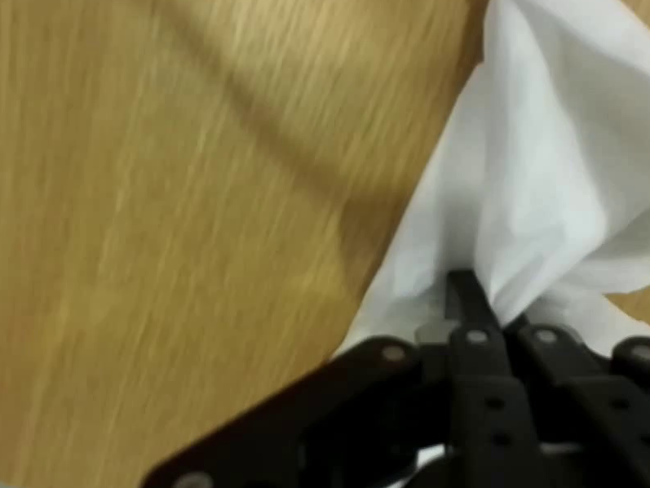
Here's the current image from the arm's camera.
(1) Find the distance between the spot at (187, 131) and the spot at (623, 299). (in cm)
Solution: 12.9
(2) What's the range from the camera to the spot at (99, 237)? (in cm)
Solution: 17.6
(3) How much farther from the camera is the spot at (150, 287) than the spot at (439, 208)? (in cm)
Solution: 2.7
(4) I'd like to know the distance between the spot at (237, 122) and the spot at (99, 237). (in cm)
Solution: 5.5
